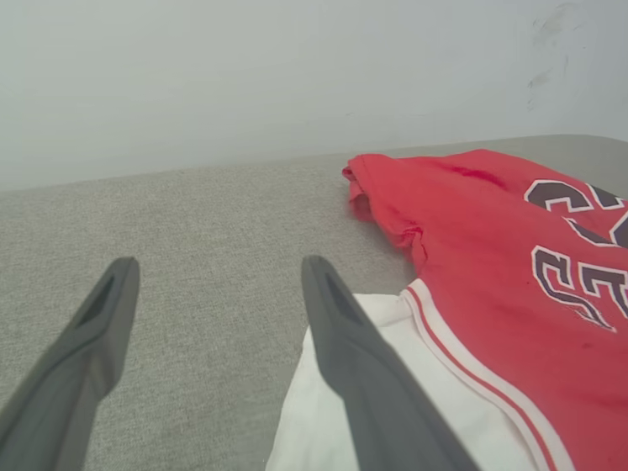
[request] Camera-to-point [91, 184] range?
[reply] It's roughly 0.371 m from the lens.
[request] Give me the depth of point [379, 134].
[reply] It's about 0.717 m away.
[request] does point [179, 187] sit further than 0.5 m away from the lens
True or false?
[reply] False.
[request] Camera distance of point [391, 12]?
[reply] Depth: 0.609 m.
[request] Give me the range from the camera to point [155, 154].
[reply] It's about 0.566 m away.
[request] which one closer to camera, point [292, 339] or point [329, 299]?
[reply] Point [329, 299] is nearer the lens.
